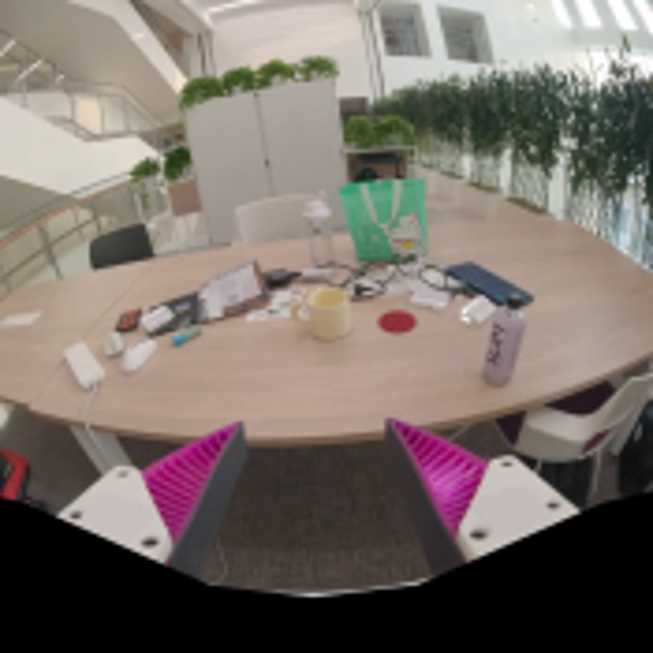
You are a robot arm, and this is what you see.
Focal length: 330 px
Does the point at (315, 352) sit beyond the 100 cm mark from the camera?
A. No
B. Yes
A
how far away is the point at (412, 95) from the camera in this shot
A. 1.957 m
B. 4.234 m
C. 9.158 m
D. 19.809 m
B
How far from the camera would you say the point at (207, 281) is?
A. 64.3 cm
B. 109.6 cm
B
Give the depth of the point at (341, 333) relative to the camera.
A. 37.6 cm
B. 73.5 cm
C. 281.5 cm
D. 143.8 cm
B
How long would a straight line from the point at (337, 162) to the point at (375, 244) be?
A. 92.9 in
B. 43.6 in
A
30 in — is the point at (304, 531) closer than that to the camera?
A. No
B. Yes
A
